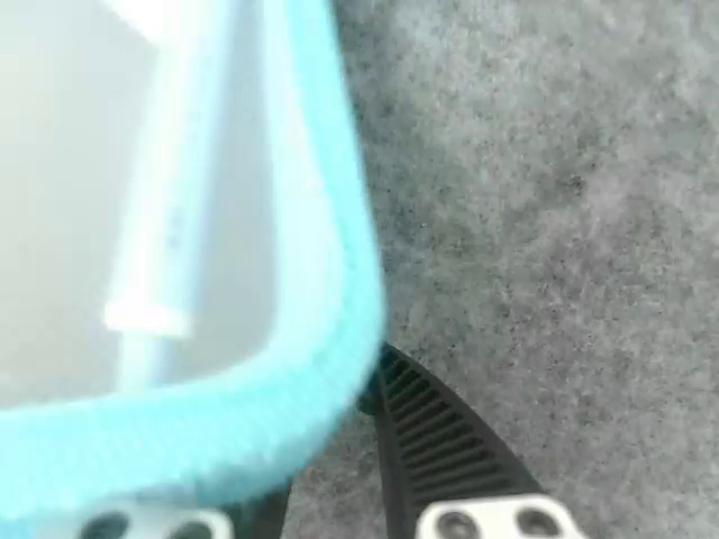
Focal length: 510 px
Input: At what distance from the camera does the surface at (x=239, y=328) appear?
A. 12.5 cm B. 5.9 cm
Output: A
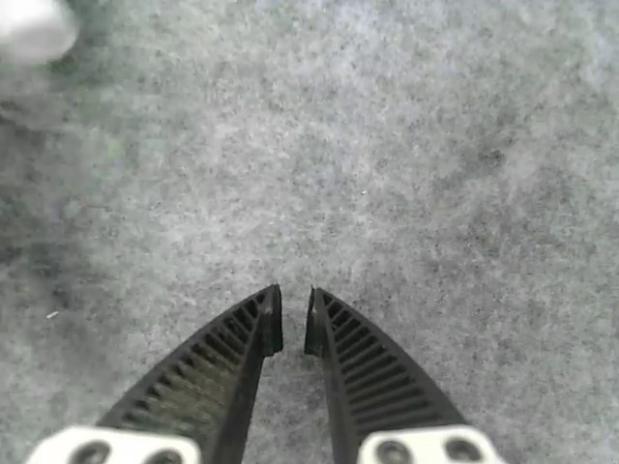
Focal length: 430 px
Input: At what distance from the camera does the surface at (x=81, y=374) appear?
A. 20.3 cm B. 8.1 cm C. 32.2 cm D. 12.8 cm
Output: D
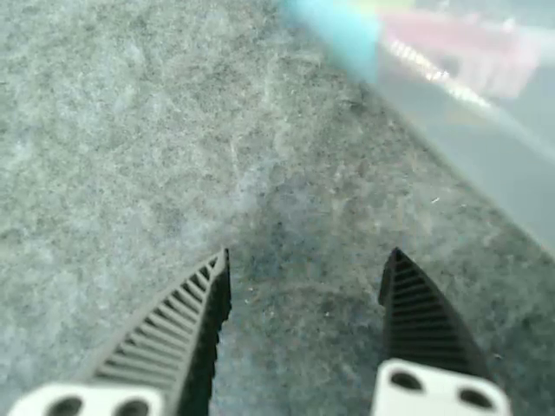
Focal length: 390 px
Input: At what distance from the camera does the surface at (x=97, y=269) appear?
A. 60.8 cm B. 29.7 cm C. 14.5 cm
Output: C
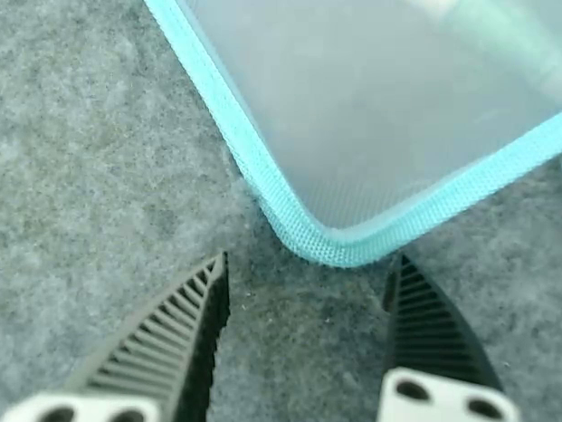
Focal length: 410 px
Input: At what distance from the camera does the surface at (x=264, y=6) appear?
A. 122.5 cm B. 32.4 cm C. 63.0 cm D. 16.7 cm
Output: D
